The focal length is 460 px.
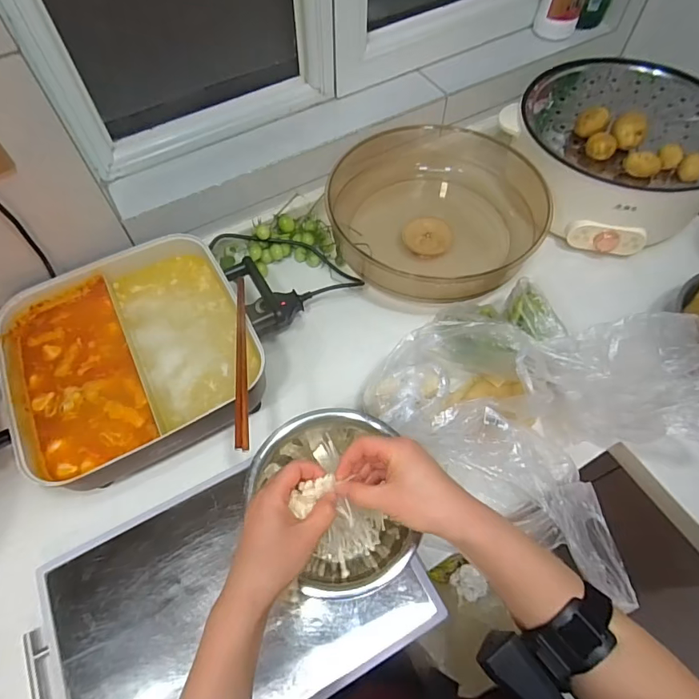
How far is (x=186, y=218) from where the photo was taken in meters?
0.810

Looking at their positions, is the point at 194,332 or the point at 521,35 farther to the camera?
the point at 521,35

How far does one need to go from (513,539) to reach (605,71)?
2.838 feet

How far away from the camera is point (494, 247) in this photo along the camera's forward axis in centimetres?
81.3

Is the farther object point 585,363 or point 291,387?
point 291,387

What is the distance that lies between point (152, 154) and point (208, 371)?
399 mm

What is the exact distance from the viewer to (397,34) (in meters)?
0.790

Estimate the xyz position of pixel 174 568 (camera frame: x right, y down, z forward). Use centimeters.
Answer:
(-20.9, 26.0, 53.3)

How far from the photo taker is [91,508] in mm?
600

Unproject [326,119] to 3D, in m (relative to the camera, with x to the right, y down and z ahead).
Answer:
(-0.045, -0.425, 0.842)

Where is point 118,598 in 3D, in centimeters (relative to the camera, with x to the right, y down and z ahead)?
(-26.9, 28.9, 51.8)

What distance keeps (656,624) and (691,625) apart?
67mm

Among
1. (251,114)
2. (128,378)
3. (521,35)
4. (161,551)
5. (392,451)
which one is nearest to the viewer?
(392,451)

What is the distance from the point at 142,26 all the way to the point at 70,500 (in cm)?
64.6

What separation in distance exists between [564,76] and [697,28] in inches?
12.52

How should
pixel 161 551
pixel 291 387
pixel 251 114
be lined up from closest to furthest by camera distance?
pixel 161 551 < pixel 291 387 < pixel 251 114

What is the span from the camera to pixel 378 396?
58.1 cm

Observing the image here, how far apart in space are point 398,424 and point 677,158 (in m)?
0.591

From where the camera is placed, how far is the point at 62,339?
627 mm

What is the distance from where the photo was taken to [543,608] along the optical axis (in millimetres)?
339

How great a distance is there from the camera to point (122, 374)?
23.76 inches

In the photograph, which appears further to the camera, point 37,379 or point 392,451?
point 37,379

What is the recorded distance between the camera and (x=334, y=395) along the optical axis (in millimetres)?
677
